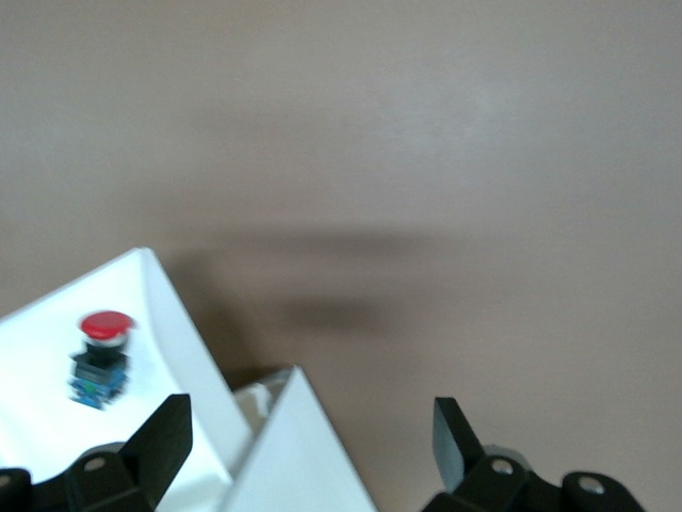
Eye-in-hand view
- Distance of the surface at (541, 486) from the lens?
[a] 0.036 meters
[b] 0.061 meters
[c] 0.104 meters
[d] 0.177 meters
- [c]
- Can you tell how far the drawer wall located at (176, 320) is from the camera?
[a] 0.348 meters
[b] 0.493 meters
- [a]
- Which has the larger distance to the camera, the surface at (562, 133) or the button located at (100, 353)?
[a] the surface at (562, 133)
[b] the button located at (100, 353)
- [a]
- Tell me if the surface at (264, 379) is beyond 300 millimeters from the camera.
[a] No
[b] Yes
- [b]
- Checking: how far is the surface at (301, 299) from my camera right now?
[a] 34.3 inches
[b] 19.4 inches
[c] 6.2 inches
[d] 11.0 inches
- [b]
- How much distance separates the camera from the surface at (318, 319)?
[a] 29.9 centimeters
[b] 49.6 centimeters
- [b]
